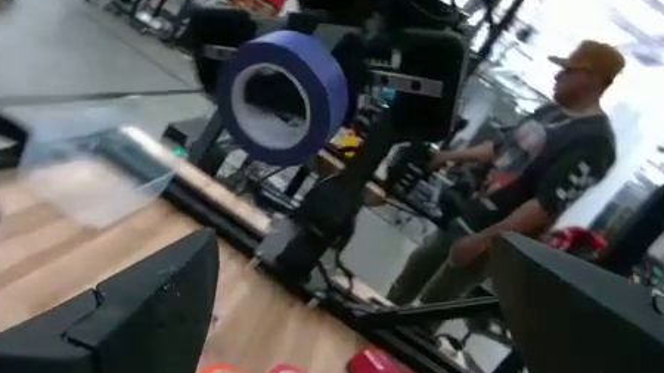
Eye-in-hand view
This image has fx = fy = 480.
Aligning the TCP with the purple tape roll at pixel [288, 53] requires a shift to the left.
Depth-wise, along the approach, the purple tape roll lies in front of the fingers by 0.124m.
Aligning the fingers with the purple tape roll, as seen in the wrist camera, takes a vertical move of 0.034m up.
